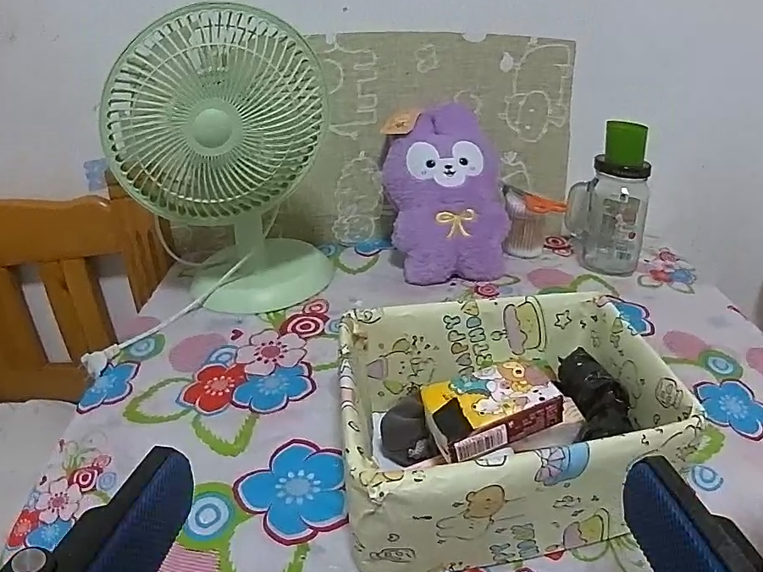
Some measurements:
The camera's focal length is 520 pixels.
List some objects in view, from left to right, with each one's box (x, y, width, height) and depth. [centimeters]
green electric fan: [99, 2, 234, 312], 40.1 cm
purple plush toy: [382, 103, 128, 182], 58.0 cm
yellow small carton: [420, 358, 144, 104], 28.9 cm
glass jar mug: [565, 156, 86, 120], 58.9 cm

